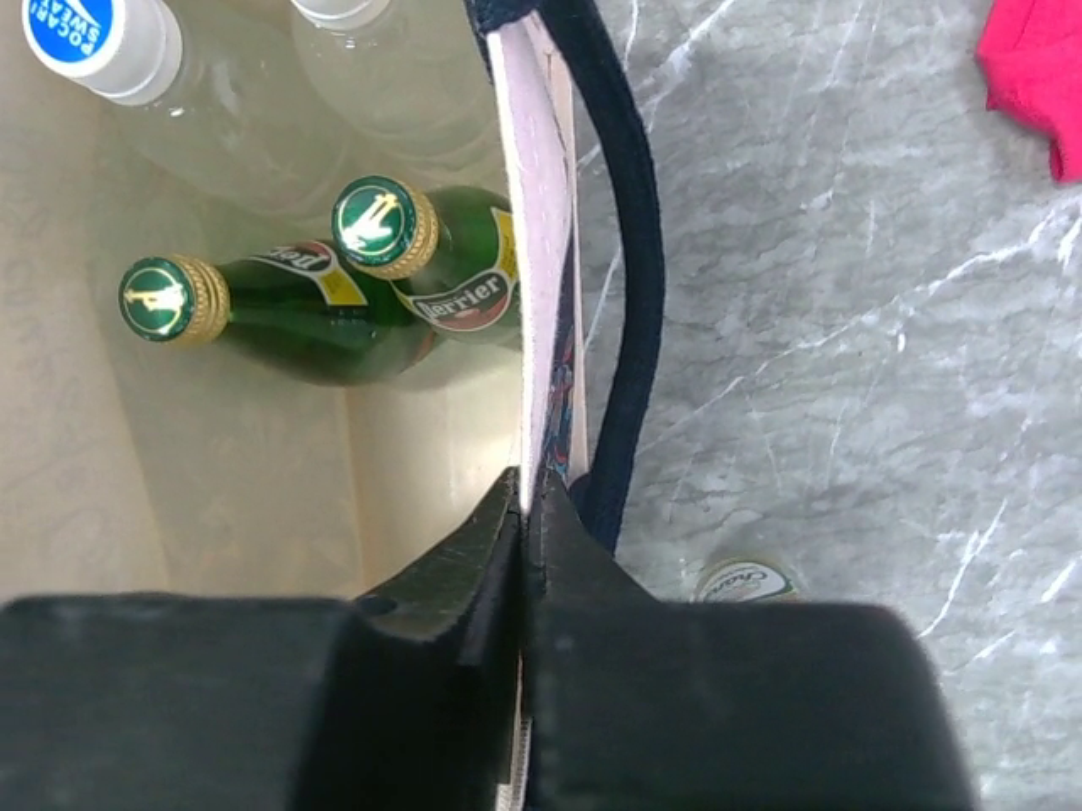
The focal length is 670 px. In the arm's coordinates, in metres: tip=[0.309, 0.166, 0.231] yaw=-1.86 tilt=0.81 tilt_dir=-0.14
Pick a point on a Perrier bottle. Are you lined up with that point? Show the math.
Perrier bottle: pixel (328, 325)
Where the gripper would land, going straight down: (608, 406)
Error right in the picture ≈ -0.100 m
Error up in the picture ≈ 0.040 m
Picture right, in the arm's axes = (cos(yaw), sin(yaw)) = (cos(-1.86), sin(-1.86)) = (-0.285, -0.958)
Picture up, in the arm's axes = (-sin(yaw), cos(yaw)) = (0.958, -0.285)
Move = error right · picture right + error up · picture up = -0.100 · (-0.285, -0.958) + 0.040 · (0.958, -0.285) = (0.067, 0.084) m
Target = tip + move = (0.309, 0.166) + (0.067, 0.084) = (0.376, 0.250) m
Length of the move = √(0.067² + 0.084²) = 0.107 m
Lined up (within 0.02 m)? 0.107 ≥ 0.02, so no
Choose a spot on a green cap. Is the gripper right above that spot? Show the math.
Green cap: pixel (384, 227)
Where the gripper would land, going straight down: (608, 406)
Error right in the picture ≈ -0.047 m
Error up in the picture ≈ 0.063 m
Picture right, in the arm's axes = (cos(yaw), sin(yaw)) = (cos(-1.86), sin(-1.86)) = (-0.285, -0.958)
Picture up, in the arm's axes = (-sin(yaw), cos(yaw)) = (0.958, -0.285)
Move = error right · picture right + error up · picture up = -0.047 · (-0.285, -0.958) + 0.063 · (0.958, -0.285) = (0.074, 0.027) m
Target = tip + move = (0.309, 0.166) + (0.074, 0.027) = (0.383, 0.193) m
Length of the move = √(0.074² + 0.027²) = 0.079 m
Lined up (within 0.02 m)? 0.079 ≥ 0.02, so no
